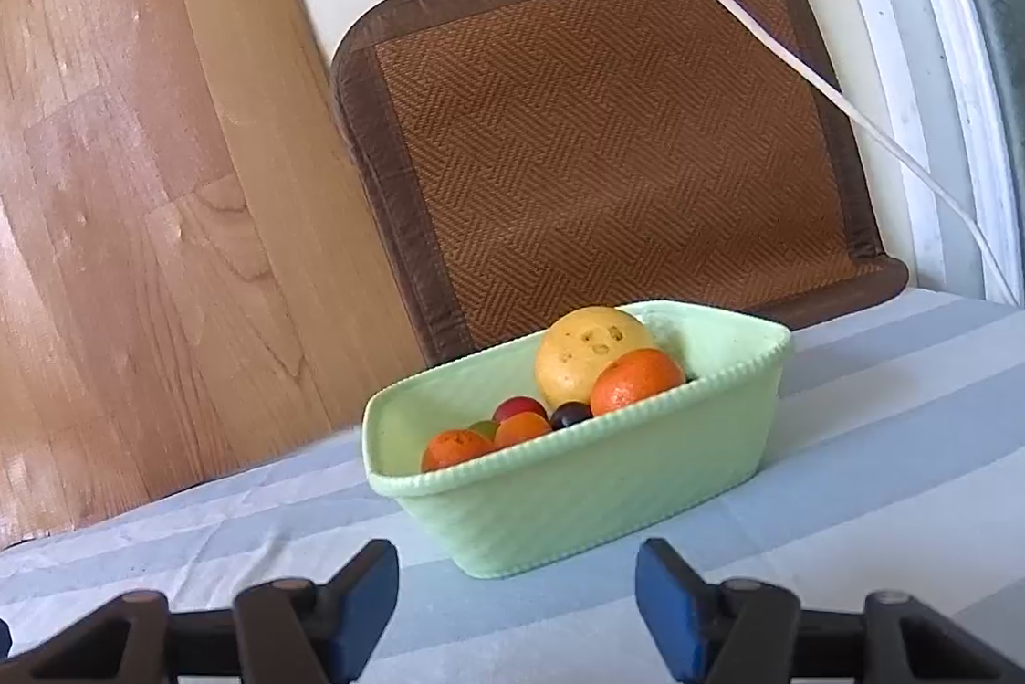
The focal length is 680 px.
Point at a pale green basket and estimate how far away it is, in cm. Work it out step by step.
Location: (552, 497)
Edge pixels: (395, 498), (782, 364)
Span in pixels = √((782 - 395)² + (498 - 364)²) = 410 px
Real span ≈ 14.5 cm
Distance = focal length × real span / span in pixels = 680 × 14.5 / 410 = 24.0 cm
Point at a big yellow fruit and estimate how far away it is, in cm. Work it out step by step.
Location: (587, 340)
Edge pixels: (538, 389), (628, 314)
Span in pixels = √((628 - 538)² + (389 - 314)²) = 117 px
Real span ≈ 5.9 cm
Distance = focal length × real span / span in pixels = 680 × 5.9 / 117 = 34.3 cm
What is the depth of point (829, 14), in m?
0.467
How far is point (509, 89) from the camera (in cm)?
44.8
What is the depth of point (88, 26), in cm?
41.5
